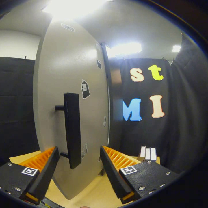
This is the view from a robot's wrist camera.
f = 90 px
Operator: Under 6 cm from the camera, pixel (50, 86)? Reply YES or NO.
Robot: NO
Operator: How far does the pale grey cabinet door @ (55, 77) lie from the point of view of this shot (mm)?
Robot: 162
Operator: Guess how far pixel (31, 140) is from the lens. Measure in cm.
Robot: 86.8
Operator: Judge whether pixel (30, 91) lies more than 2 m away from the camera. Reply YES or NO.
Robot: NO
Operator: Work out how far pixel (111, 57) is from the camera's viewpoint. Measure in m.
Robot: 0.565
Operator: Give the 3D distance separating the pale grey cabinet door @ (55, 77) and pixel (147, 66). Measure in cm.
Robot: 128.2
